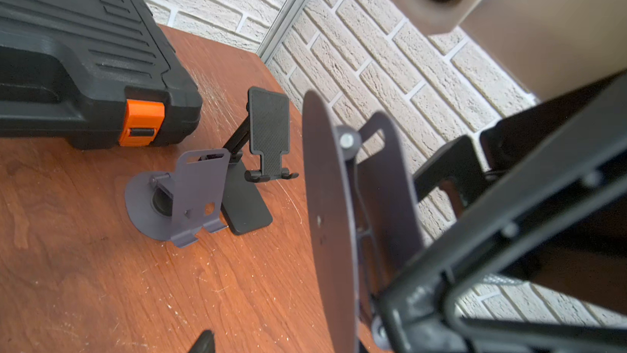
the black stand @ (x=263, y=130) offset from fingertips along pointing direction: 22 cm
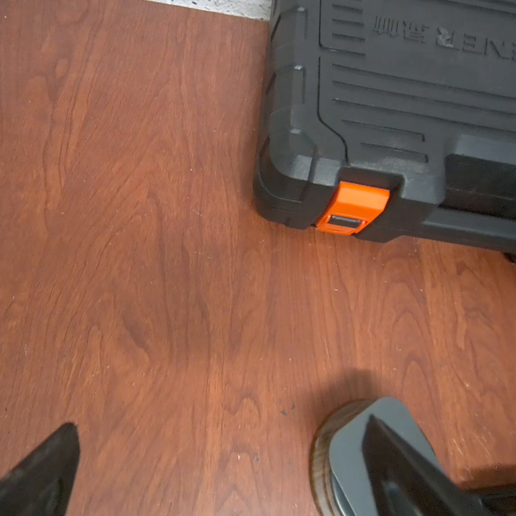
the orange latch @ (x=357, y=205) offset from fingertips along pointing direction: 14 cm
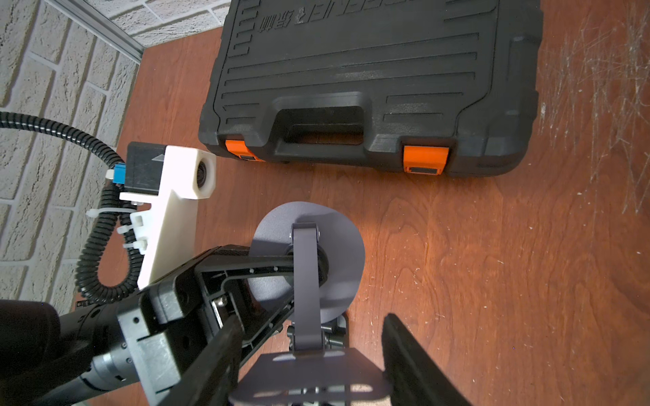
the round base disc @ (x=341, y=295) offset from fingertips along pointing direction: 6 cm
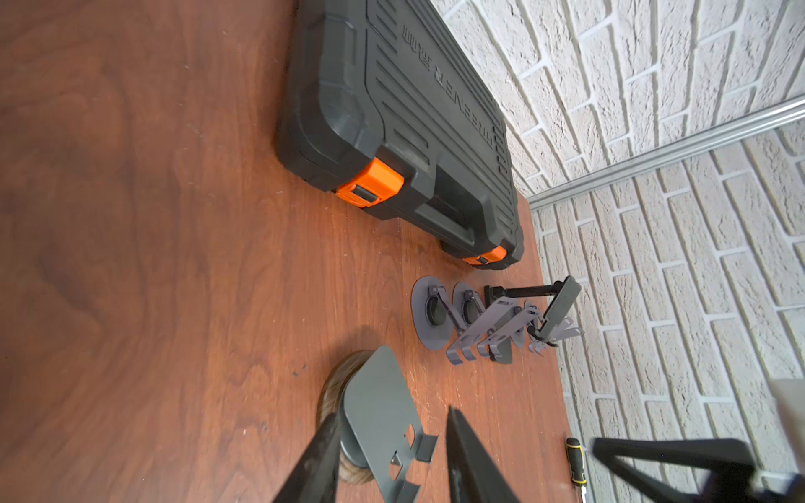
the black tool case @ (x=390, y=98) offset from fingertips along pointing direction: 20 cm
